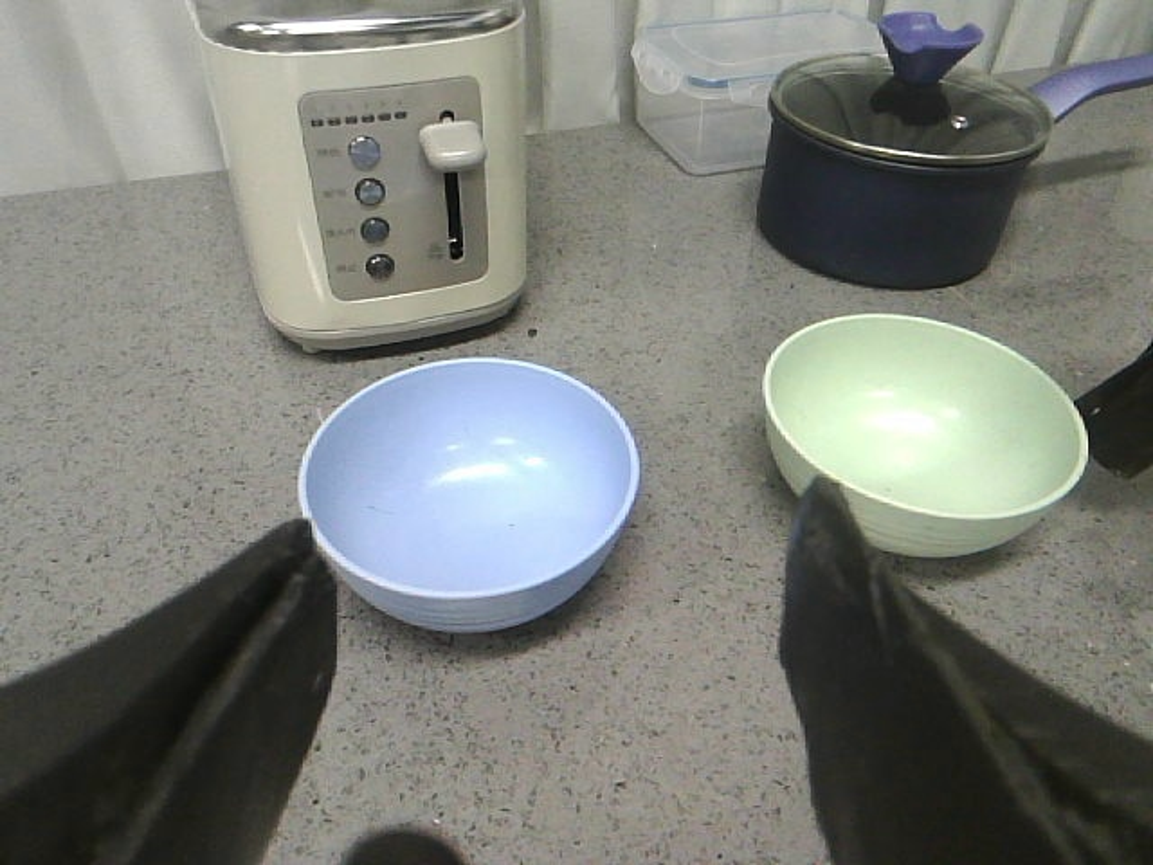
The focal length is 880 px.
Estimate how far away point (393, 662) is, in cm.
34.6
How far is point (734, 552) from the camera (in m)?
0.392
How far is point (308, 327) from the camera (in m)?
0.465
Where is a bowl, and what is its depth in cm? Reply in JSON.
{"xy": [950, 442], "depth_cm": 44.0}
